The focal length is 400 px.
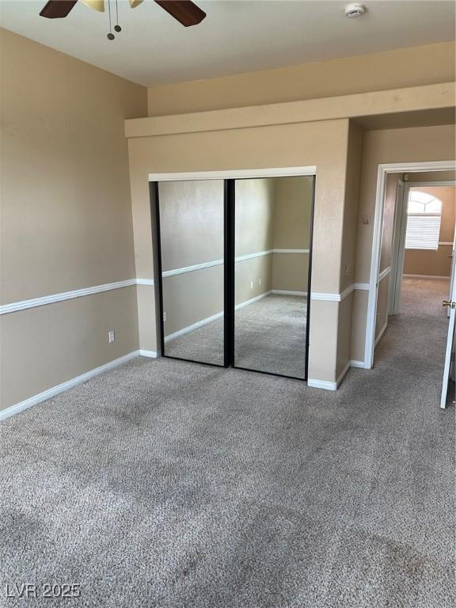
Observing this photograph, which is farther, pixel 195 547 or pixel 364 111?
pixel 364 111

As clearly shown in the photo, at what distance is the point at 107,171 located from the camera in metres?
3.83

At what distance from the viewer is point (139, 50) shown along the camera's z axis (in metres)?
3.23

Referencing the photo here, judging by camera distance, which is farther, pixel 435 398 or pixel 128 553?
pixel 435 398

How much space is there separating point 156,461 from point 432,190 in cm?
935

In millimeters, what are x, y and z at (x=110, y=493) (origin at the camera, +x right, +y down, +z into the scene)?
(-681, 1098, 2322)

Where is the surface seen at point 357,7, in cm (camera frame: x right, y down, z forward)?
(82, -188, 255)

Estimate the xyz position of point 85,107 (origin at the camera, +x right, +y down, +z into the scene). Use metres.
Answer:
(-1.25, -1.73, 3.52)

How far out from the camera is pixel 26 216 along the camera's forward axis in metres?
3.13

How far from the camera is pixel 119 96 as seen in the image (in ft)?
12.6

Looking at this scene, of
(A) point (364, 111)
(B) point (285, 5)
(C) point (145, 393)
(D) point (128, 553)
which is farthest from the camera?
(C) point (145, 393)

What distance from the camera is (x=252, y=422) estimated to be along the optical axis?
310cm

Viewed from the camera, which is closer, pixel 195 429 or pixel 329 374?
pixel 195 429

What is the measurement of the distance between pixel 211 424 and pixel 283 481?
801mm

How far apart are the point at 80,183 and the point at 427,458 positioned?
3.48 meters

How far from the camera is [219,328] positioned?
4234mm

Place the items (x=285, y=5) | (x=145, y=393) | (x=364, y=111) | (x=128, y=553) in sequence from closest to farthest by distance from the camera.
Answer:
1. (x=128, y=553)
2. (x=285, y=5)
3. (x=364, y=111)
4. (x=145, y=393)

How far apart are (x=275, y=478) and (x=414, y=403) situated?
5.40 ft

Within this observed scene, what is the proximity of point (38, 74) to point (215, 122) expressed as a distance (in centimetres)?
145

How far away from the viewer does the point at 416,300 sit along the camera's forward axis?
737cm

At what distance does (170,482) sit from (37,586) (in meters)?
0.84

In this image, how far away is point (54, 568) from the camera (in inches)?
72.2

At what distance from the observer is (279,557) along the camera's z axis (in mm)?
1895
